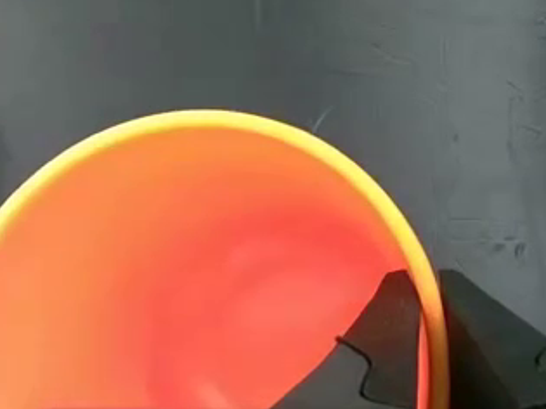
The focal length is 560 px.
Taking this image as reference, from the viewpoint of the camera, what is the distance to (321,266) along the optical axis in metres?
0.15

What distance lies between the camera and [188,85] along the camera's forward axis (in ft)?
0.69

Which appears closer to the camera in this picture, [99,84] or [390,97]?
[390,97]

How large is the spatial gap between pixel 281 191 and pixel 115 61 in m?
0.12

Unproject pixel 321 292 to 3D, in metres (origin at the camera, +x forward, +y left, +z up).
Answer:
(0.147, -0.013, -0.023)

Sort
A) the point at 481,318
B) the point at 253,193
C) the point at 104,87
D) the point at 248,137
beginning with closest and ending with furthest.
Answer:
the point at 481,318
the point at 248,137
the point at 253,193
the point at 104,87

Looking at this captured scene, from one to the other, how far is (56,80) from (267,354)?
138 millimetres

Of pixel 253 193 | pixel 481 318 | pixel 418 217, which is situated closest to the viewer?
pixel 481 318

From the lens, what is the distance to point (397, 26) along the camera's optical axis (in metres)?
0.20

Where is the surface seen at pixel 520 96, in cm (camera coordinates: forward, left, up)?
(18.1, -8.5, 3.7)

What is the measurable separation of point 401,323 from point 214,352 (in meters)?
0.08

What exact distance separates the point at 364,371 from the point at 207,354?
0.301 ft

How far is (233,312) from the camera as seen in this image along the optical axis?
0.15 metres

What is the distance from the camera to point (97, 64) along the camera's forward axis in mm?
222

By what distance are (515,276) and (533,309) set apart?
1.2 centimetres

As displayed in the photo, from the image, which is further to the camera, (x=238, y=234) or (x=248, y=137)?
(x=238, y=234)

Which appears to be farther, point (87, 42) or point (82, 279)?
point (87, 42)

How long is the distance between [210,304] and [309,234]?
0.03m

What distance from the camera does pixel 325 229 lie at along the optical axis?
0.14m

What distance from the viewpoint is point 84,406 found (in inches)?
5.09

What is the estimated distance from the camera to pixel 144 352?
145mm

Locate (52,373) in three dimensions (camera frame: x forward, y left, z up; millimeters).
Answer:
(126, 45, -35)

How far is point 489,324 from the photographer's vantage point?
0.248 ft
